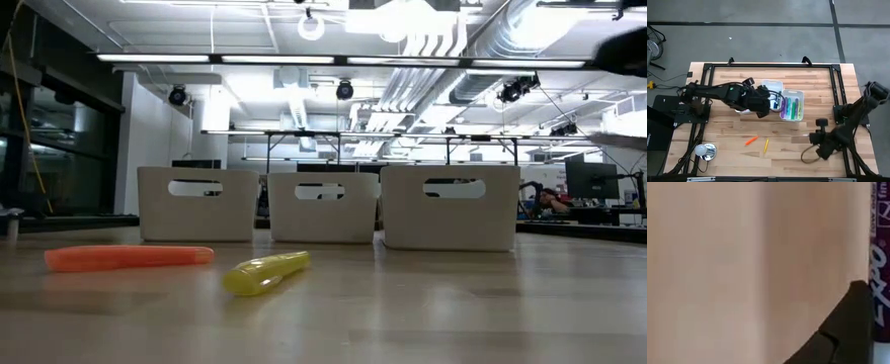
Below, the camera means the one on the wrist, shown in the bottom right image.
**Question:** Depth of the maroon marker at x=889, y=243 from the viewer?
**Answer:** 3.4 in.

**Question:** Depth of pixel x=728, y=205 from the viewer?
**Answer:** 6.7 in.

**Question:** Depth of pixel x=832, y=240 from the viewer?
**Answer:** 6.9 in.

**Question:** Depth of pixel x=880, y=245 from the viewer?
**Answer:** 3.4 in.

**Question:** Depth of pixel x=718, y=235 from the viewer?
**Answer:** 6.8 in.

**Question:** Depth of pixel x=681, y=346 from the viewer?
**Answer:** 7.1 in.

